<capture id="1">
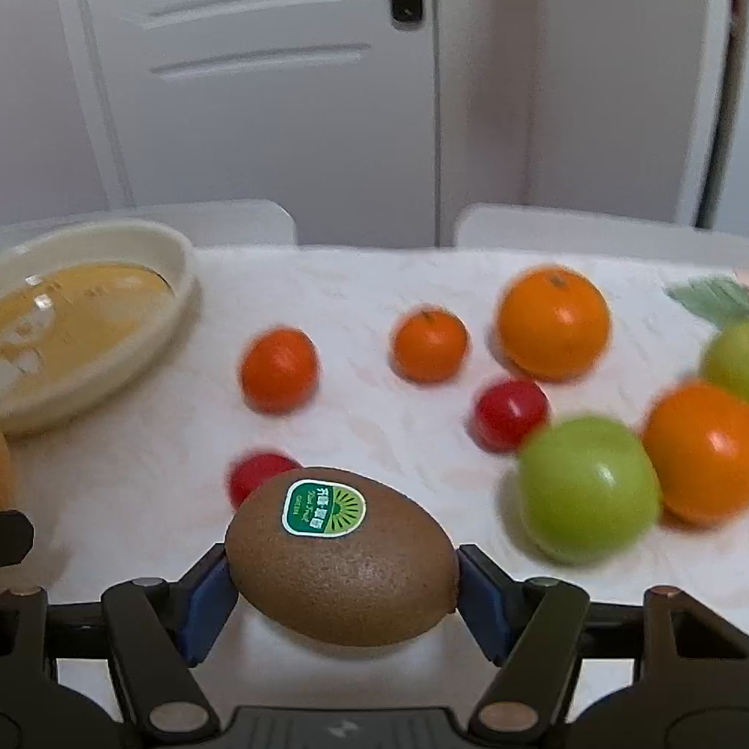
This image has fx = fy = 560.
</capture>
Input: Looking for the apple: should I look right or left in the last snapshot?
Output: right
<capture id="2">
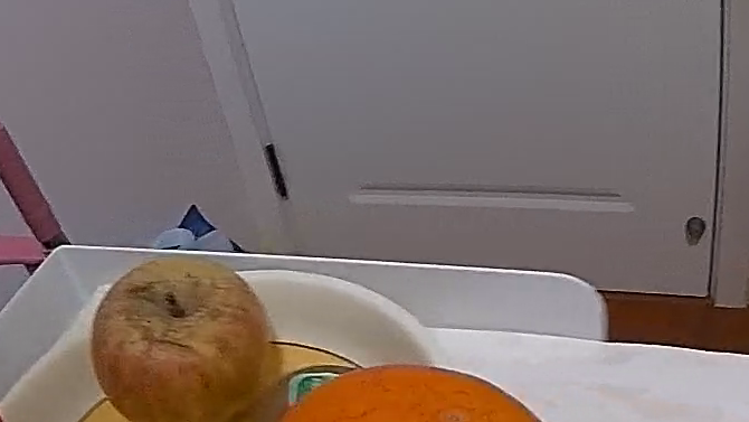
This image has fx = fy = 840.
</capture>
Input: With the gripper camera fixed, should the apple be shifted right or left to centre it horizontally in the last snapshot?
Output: right
